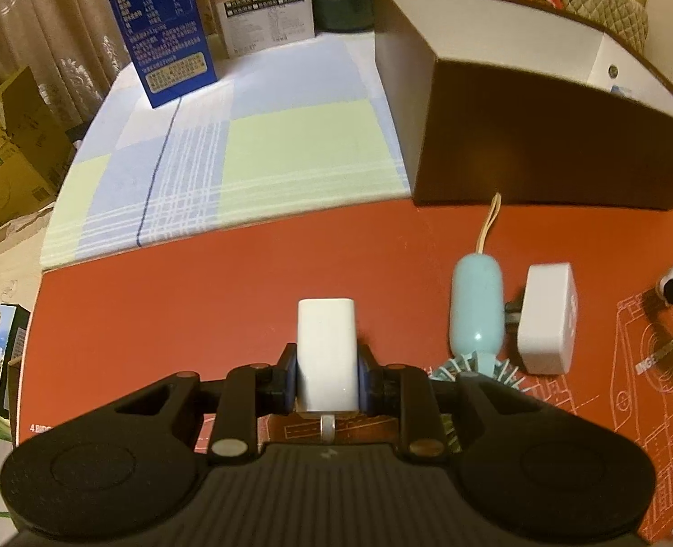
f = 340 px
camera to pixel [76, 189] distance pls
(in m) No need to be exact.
Close to 0.28 m.
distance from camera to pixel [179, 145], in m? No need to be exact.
The depth is 0.29 m.
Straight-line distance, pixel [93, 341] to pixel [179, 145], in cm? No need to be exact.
My estimate is 21 cm.
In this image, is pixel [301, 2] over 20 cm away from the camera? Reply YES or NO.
YES
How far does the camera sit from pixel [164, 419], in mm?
66 mm.
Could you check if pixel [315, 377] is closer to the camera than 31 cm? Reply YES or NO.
YES
